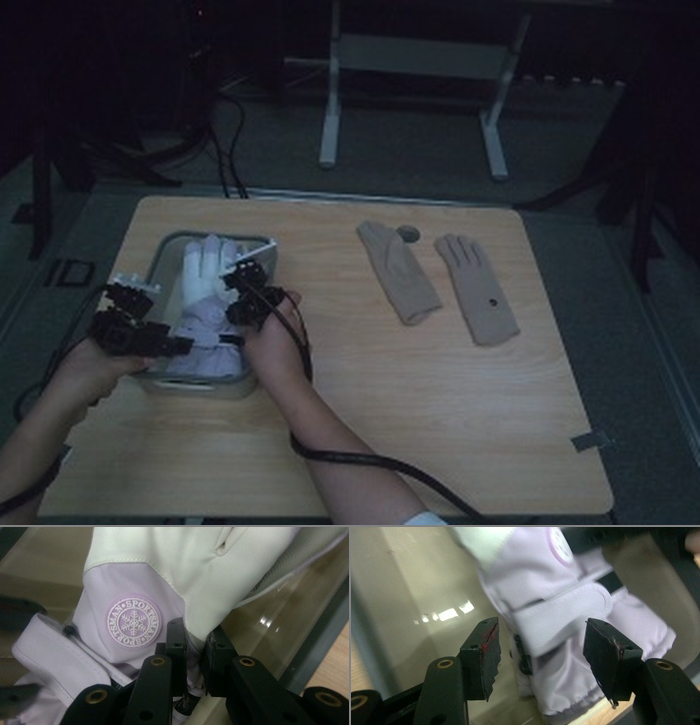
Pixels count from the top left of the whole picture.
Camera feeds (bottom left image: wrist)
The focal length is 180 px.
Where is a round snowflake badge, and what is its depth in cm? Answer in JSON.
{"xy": [133, 622], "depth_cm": 8.1}
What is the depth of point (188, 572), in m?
0.081
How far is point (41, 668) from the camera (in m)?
0.084
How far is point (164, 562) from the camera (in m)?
0.083
